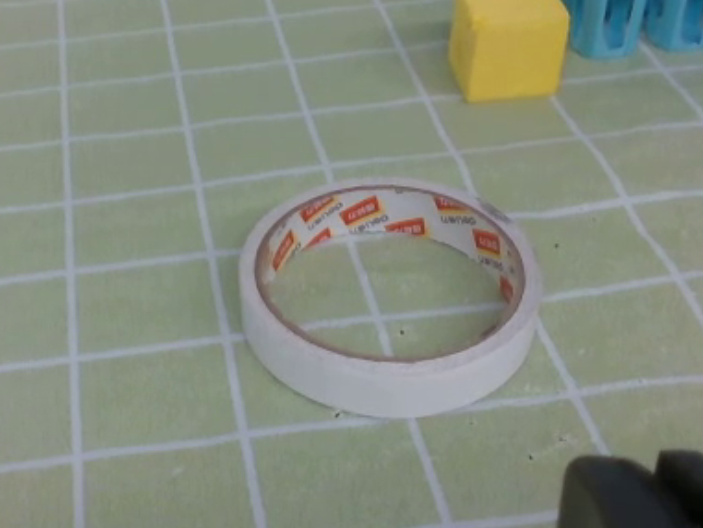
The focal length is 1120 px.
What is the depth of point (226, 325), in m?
0.37
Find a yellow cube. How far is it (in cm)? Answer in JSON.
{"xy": [510, 36], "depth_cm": 45.0}
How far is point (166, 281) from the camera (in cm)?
39.2
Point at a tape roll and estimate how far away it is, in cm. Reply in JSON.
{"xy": [353, 383], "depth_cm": 33.4}
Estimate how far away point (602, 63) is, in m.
0.49
